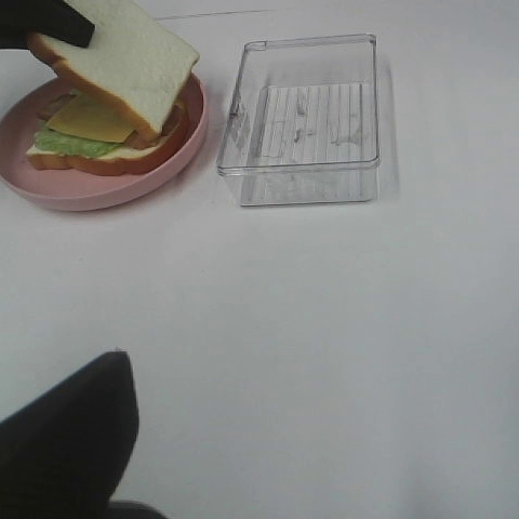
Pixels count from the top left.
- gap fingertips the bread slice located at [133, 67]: 16.9 inches
